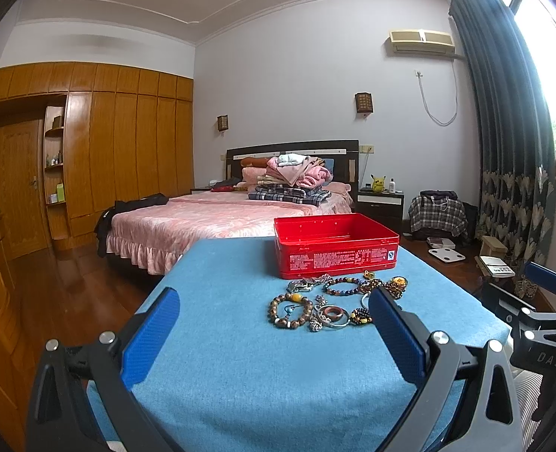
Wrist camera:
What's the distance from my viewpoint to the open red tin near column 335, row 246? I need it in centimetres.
40.7 cm
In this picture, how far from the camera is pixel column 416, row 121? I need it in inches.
79.7 in
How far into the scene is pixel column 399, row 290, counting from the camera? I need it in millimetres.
328 mm
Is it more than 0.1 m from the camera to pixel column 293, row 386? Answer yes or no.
Yes
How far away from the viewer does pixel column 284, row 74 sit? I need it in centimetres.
263.9 cm
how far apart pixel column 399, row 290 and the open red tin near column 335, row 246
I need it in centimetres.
14.0 cm
